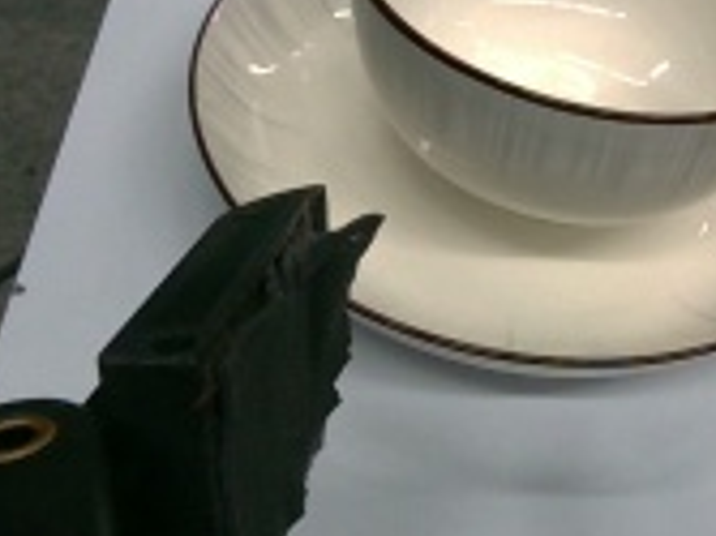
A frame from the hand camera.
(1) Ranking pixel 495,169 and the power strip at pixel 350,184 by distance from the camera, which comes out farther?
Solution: no power strip visible
(2) Find the matching saucer and give the pixel.
Solution: 289,53
